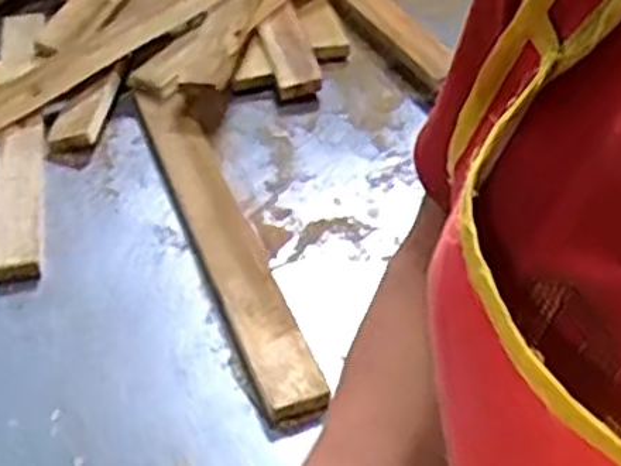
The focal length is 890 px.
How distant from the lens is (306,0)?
1.170m

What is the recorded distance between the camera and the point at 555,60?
0.831 feet

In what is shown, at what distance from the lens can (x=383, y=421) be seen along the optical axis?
39.3 cm

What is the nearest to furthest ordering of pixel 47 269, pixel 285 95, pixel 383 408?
pixel 383 408, pixel 47 269, pixel 285 95

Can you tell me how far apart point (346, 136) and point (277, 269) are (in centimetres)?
24.3

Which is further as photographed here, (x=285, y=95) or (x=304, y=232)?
(x=285, y=95)

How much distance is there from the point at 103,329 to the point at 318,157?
328 millimetres

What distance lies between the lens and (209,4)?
1090 millimetres

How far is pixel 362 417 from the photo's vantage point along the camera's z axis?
39.9 cm

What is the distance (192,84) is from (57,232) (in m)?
0.261

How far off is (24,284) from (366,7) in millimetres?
656

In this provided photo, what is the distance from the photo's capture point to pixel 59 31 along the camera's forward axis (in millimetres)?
1091

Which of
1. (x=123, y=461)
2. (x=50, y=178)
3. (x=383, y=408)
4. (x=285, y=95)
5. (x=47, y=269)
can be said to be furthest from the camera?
(x=285, y=95)

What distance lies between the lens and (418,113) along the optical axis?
1.041 metres

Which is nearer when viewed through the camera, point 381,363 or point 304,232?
point 381,363

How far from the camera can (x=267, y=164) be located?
3.138ft

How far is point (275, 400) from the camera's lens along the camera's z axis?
676 millimetres

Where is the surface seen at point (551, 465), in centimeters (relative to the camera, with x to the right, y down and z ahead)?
(6.5, 6.3, 24.1)

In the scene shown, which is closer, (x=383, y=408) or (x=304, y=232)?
(x=383, y=408)

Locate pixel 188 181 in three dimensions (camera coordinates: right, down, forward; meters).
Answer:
(-0.125, -0.053, 0.913)

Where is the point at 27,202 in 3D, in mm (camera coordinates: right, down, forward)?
(-282, -30, 888)

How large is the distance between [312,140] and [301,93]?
75mm

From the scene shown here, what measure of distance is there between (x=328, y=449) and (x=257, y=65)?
0.746m
